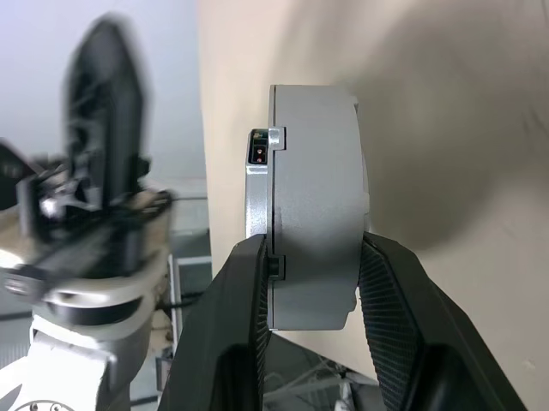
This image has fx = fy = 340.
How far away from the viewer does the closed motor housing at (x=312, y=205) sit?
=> approximately 0.089 m
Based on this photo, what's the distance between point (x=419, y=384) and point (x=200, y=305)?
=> approximately 0.043 m
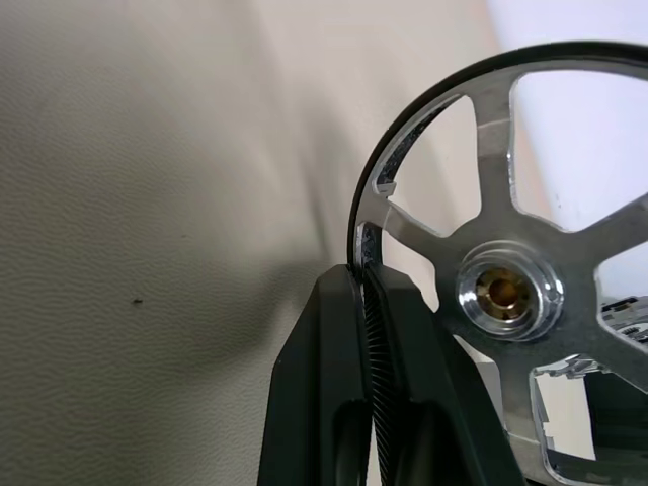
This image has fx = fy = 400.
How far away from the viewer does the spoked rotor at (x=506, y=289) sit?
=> approximately 0.076 m
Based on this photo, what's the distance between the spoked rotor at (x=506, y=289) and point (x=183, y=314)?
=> approximately 0.064 m
